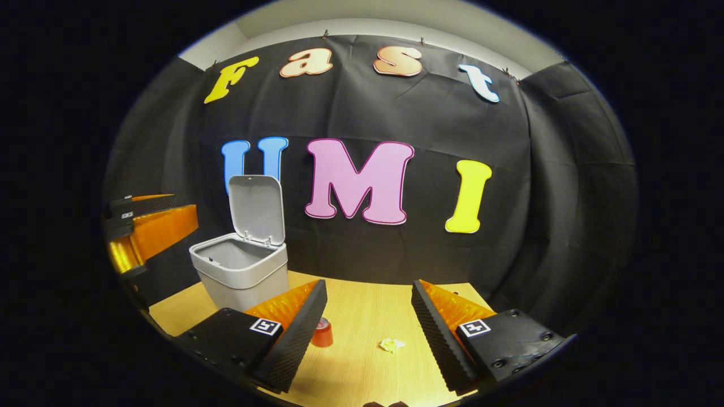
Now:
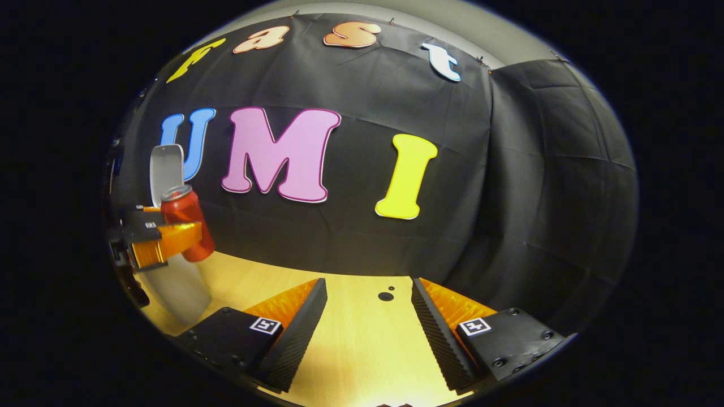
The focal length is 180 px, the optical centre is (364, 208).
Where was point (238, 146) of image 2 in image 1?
[320, 176]
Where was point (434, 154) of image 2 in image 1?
[489, 174]
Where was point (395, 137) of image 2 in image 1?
[458, 163]
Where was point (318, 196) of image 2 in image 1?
[399, 219]
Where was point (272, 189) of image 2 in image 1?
[357, 214]
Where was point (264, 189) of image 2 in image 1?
[350, 214]
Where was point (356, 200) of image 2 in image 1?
[428, 219]
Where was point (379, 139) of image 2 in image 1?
[445, 165]
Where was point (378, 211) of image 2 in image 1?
[447, 228]
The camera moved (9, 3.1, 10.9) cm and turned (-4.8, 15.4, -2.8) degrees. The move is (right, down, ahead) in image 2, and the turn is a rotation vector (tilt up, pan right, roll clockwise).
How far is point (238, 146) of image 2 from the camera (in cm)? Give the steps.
Match in image 1: (320, 176)
Lens distortion: too large to triangulate
Estimated depth ~ 42.0 cm
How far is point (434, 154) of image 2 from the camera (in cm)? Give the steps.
Match in image 1: (489, 174)
Lens distortion: too large to triangulate
Estimated depth ~ 56.0 cm
